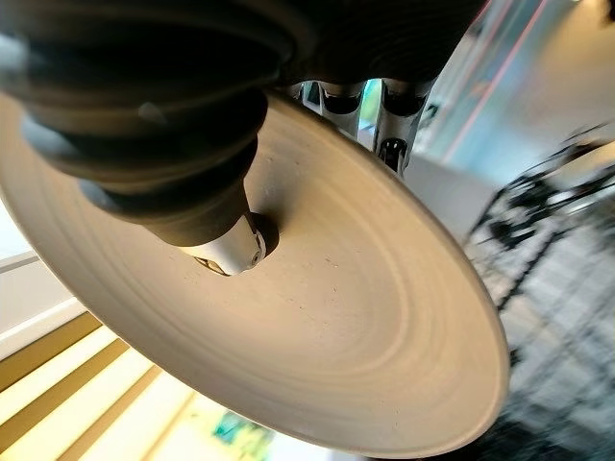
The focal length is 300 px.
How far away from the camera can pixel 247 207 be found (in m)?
0.088

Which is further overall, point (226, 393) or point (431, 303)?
point (226, 393)

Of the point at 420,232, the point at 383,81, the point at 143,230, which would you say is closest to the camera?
the point at 420,232

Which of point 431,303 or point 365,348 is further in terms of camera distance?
point 365,348

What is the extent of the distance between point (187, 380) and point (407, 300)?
0.169m

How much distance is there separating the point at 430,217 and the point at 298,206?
43 millimetres

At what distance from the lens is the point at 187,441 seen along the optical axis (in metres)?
0.784

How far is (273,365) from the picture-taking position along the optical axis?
0.187 metres

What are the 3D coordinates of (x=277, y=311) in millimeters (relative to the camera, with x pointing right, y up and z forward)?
(-8, -35, 157)

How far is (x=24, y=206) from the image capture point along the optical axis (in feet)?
0.456

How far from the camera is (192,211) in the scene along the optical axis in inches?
2.42

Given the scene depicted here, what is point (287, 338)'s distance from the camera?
0.169 m

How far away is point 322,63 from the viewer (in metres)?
0.072

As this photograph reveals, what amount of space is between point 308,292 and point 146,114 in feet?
0.345

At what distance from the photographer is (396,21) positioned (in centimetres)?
6.6

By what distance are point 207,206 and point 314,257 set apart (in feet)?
0.213

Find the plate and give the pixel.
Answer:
(365, 327)

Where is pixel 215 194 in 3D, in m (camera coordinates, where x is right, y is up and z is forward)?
(-0.016, 0.010, 0.062)
